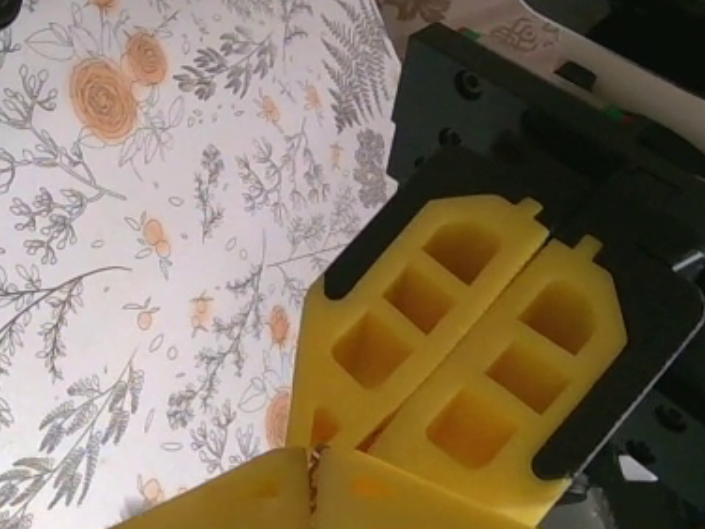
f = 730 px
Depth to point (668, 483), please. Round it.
Approximately 16 centimeters
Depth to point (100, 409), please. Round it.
Approximately 30 centimeters
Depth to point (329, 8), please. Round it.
Approximately 54 centimeters
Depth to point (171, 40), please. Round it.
Approximately 37 centimeters
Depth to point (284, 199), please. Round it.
Approximately 44 centimeters
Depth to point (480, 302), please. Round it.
Approximately 12 centimeters
